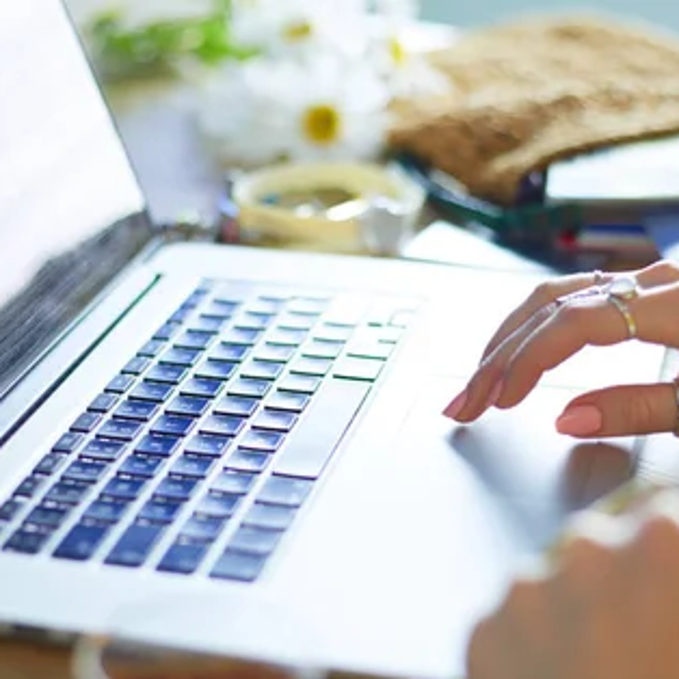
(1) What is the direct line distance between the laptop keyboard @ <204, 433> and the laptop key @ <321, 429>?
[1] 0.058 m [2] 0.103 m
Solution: [1]
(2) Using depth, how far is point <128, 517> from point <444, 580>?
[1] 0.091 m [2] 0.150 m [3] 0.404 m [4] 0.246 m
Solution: [2]
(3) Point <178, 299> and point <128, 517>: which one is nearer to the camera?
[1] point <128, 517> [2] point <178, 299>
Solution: [1]
